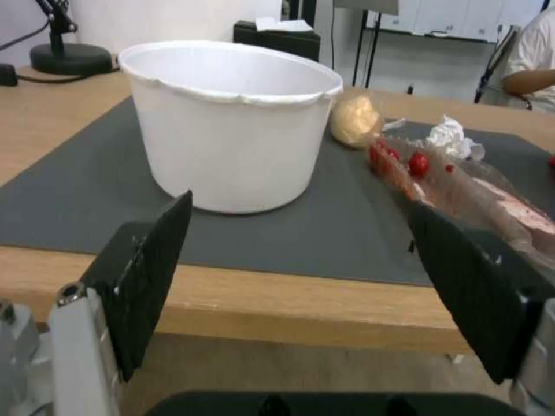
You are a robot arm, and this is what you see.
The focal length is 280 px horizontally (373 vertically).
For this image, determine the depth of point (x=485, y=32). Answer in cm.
267.7
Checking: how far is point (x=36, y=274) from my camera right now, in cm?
20.1
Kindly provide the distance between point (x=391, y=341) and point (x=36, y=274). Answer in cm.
26.6
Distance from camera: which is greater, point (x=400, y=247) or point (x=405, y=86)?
point (x=405, y=86)
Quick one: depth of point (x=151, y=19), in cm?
79.7
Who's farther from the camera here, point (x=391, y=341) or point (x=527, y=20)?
point (x=527, y=20)
